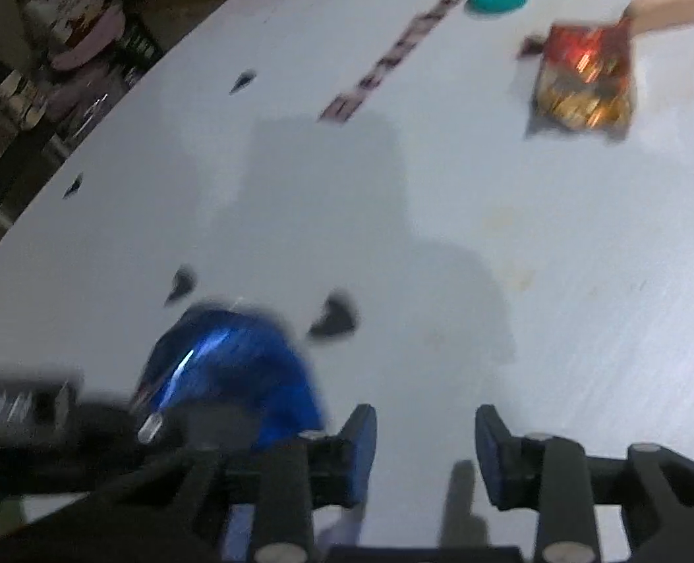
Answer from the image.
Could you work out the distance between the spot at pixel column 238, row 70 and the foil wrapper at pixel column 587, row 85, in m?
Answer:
0.326 m
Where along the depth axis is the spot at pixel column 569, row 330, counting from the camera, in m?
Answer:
0.196 m
